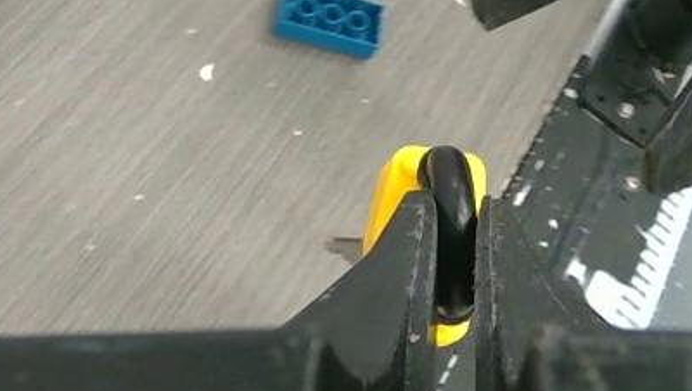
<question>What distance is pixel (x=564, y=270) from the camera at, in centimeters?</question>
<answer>47.8 centimeters</answer>
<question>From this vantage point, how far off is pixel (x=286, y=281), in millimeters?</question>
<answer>431 millimeters</answer>
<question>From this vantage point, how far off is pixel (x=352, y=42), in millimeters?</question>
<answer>462 millimeters</answer>
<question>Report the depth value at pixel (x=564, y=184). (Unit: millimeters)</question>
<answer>497 millimeters</answer>
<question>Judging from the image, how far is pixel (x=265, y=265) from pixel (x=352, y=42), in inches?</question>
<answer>5.7 inches</answer>
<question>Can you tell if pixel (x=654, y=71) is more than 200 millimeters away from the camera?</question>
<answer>yes</answer>
